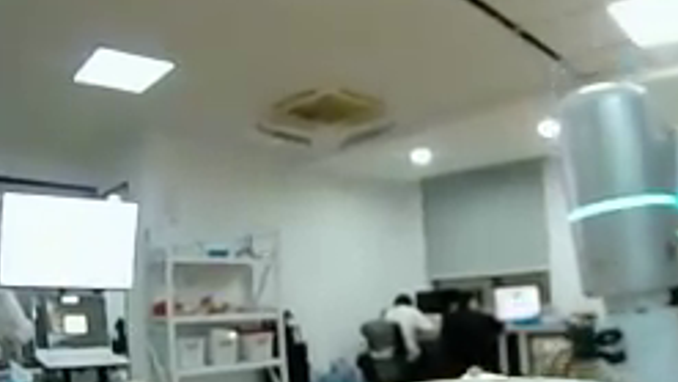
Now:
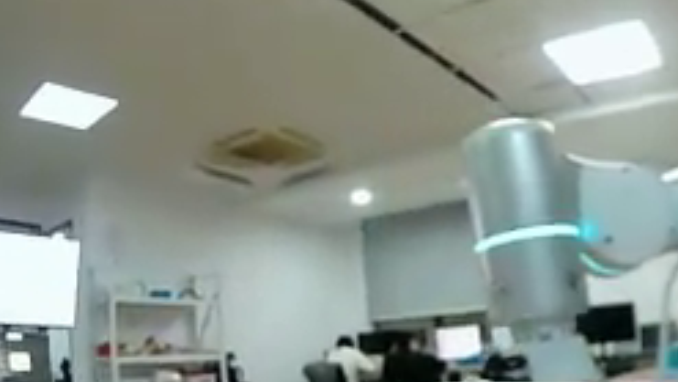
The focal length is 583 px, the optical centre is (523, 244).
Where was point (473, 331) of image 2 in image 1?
[531, 291]
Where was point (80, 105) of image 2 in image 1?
[136, 69]
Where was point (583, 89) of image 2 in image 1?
[647, 50]
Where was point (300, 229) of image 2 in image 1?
[360, 188]
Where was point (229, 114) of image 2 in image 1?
[288, 75]
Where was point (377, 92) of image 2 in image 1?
[439, 52]
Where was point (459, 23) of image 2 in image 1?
out of view
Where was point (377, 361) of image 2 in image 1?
[435, 320]
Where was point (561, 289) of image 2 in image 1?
[658, 261]
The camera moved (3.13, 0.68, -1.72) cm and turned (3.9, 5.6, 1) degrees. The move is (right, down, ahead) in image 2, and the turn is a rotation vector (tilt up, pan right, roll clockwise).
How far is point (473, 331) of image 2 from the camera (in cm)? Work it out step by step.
Match in image 1: (531, 291)
Lens distortion: small
With the camera's turn undone = (531, 291) rotated by (-3.9, -5.6, -1) degrees = (475, 332)
Shift in x = 475 - 473 = 2 px, too small to triangulate
Depth ~ 534.0 cm
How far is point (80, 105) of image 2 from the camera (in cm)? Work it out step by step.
Match in image 1: (136, 69)
Lens distortion: too large to triangulate
Depth ~ 288.9 cm
